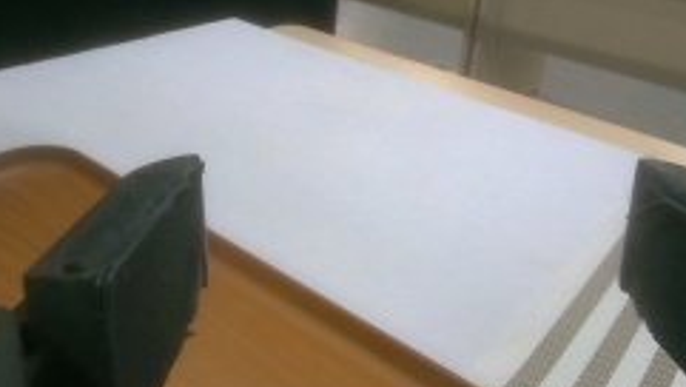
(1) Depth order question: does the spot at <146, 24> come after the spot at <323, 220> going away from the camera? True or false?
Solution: True
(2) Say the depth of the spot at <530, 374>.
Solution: About 281 mm from the camera.
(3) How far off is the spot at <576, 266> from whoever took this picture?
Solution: Roughly 353 mm from the viewpoint.
